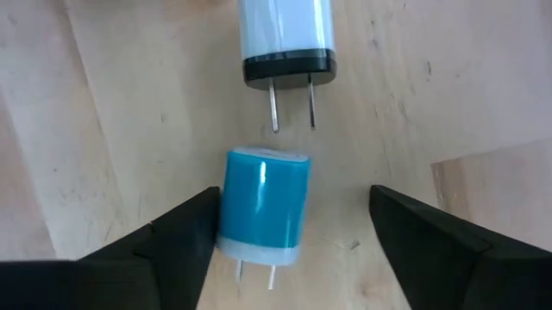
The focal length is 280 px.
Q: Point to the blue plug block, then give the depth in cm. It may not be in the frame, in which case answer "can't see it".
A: [262, 202], 8.4 centimeters
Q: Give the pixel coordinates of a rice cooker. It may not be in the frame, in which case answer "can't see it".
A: can't see it
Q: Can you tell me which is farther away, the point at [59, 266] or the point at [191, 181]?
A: The point at [191, 181]
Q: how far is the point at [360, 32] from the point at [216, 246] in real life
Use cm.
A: Approx. 9.0 centimeters
